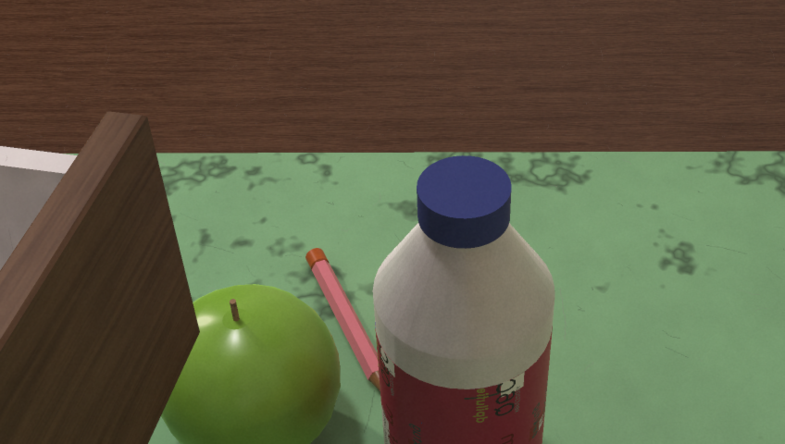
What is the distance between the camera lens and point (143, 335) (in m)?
0.320

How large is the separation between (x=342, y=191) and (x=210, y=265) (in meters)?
0.083

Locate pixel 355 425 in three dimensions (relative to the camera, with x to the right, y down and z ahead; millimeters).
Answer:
(-16, 88, 475)

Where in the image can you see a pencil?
(344,314)

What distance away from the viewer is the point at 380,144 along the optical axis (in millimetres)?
2069

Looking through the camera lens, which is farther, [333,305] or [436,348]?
[333,305]

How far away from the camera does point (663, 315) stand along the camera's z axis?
0.513 m

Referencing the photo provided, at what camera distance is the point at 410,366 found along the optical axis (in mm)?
372

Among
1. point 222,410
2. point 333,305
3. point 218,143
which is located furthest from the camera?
point 218,143

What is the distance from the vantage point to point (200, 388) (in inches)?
16.44

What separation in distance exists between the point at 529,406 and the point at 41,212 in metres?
0.193

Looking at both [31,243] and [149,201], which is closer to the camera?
[31,243]

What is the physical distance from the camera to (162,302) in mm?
330

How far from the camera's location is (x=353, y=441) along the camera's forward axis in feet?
1.538

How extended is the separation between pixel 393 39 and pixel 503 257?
200.4 centimetres

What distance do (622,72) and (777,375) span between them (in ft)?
5.839

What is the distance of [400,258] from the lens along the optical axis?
37.0 centimetres

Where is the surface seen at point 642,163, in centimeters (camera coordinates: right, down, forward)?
(13.4, -3.2, 59.2)
